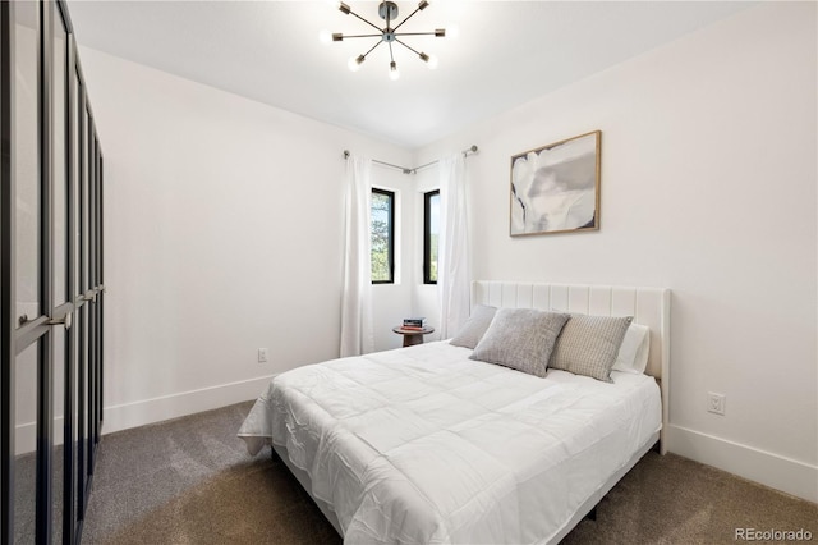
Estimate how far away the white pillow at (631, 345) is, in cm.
217.8
